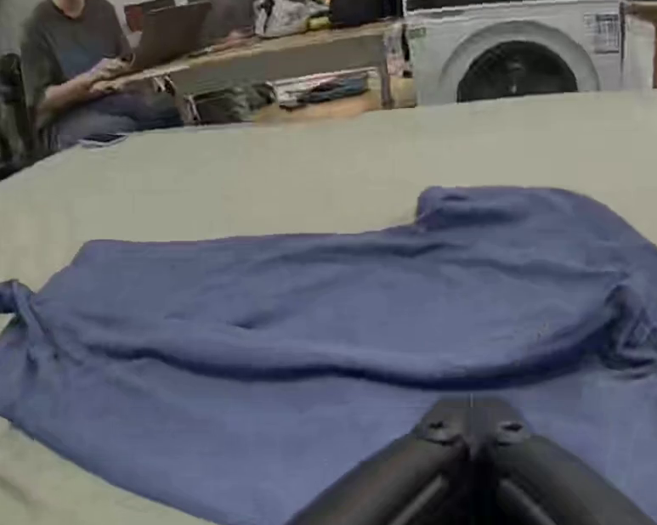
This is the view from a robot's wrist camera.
Question: From where this photo was taken, how far away is point [314, 41]? Reply in plain English.
Answer: Point [314, 41] is at a depth of 118.9 centimeters.

Question: what is distance between point [467, 45] and point [502, 120]
Reply in plain English.
Answer: Point [467, 45] and point [502, 120] sit about 49.0 centimeters from each other.

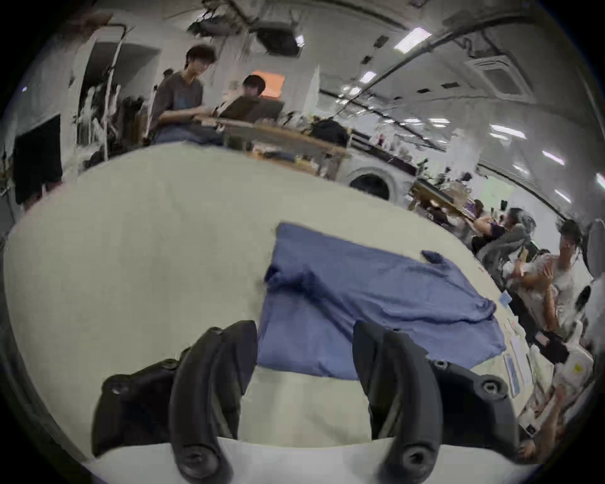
Question: From where this photo was taken, how far away is point [351, 272]? Reply in plain English.
Answer: Point [351, 272] is at a depth of 31.5 centimeters.

Question: what is distance between the shirt seen at [370, 302] and point [248, 273]
Reply in plain English.
Answer: The shirt seen at [370, 302] and point [248, 273] sit about 19.1 centimeters from each other.

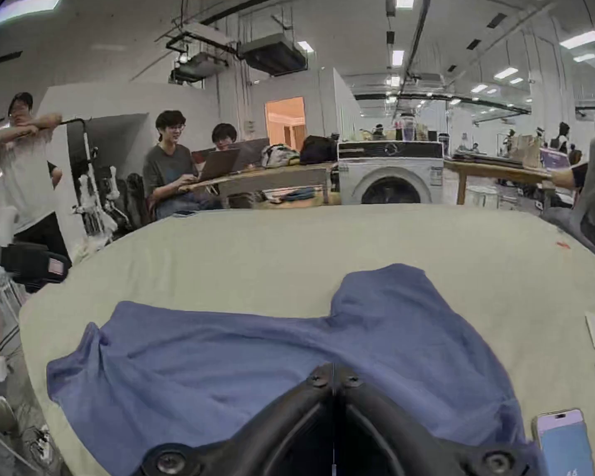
Question: From where this photo was taken, how far away is the blue short-sleeved shirt seen at [262, 358]? Reply in plain English.
Answer: The blue short-sleeved shirt seen at [262, 358] is at a depth of 26.0 centimeters.

Question: what is distance between point [265, 309] and the blue short-sleeved shirt seen at [262, 358]
Reply in plain English.
Answer: Point [265, 309] and the blue short-sleeved shirt seen at [262, 358] sit about 12.1 centimeters from each other.

